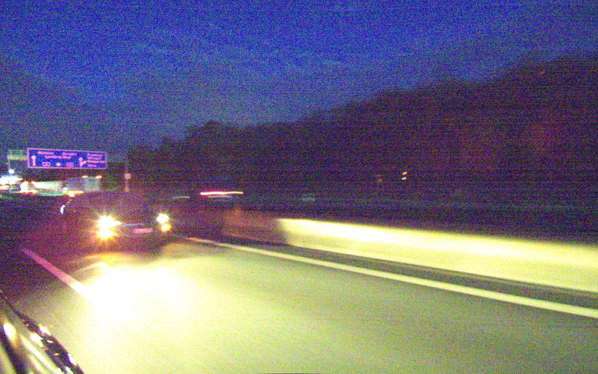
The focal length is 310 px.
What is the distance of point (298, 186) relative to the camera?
39298 mm

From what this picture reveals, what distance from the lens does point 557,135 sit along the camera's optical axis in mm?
26765

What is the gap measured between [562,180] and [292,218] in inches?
946

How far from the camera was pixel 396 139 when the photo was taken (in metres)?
31.4

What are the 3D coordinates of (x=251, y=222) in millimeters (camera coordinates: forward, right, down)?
(9648, -1320, 1105)

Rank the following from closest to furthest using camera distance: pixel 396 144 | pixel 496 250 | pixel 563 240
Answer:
pixel 563 240
pixel 496 250
pixel 396 144

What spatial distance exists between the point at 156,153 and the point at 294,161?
149ft

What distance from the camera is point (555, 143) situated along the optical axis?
25625 millimetres

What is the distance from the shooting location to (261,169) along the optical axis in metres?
44.3

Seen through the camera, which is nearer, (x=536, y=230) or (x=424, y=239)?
(x=536, y=230)

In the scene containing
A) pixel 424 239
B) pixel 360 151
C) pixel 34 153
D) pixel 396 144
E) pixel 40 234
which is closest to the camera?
pixel 424 239

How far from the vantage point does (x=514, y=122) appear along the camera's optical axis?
23325 millimetres

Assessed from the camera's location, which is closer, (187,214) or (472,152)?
(187,214)

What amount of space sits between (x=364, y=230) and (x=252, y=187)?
17853mm

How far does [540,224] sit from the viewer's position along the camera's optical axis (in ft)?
16.8

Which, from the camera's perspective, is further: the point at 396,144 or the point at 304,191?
the point at 304,191

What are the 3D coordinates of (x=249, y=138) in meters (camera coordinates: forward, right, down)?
(43.39, -6.29, -6.48)

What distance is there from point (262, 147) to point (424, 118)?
1988 centimetres

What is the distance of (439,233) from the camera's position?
19.7 feet

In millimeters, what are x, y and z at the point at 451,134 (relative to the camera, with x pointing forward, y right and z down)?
(32510, 16482, -5215)

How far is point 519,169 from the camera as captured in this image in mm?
24971

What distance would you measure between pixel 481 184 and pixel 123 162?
70.8 metres

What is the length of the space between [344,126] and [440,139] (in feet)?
41.7
